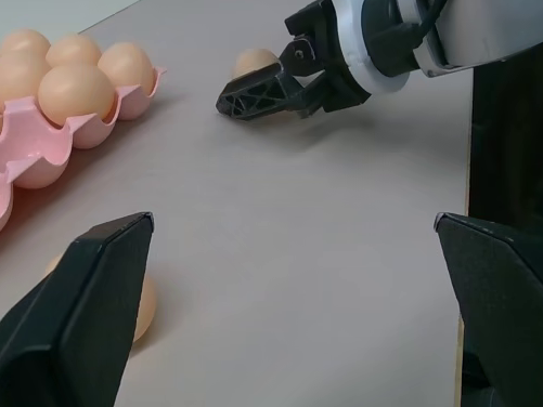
Q: In terms of depth, which comes first from the camera: the surface at (49, 184) or the surface at (286, 353)? Use a full sentence.
A: For the surface at (49, 184) versus the surface at (286, 353), closer to the camera is the surface at (286, 353).
Q: In terms of depth, which comes first from the camera: the surface at (66, 406) or the surface at (422, 382)? Use a full sentence.
A: For the surface at (66, 406) versus the surface at (422, 382), closer to the camera is the surface at (66, 406).
Q: In terms of depth, which comes first from the camera: the surface at (5, 284) or the surface at (244, 398)? Use a full sentence.
A: For the surface at (5, 284) versus the surface at (244, 398), closer to the camera is the surface at (244, 398).
Q: Check whether the distance from the camera to the surface at (173, 323) exceeds 10 in. Reply YES or NO.
A: NO
Q: So how far is the surface at (244, 398) from the surface at (286, 353) in inches? Reply in plain English.
A: Straight-line distance, the surface at (244, 398) to the surface at (286, 353): 1 in.
Q: Can you measure the surface at (66, 406) to the surface at (5, 284) in inches? Use a full sentence.
A: As the crow flies, the surface at (66, 406) to the surface at (5, 284) is 6 in.
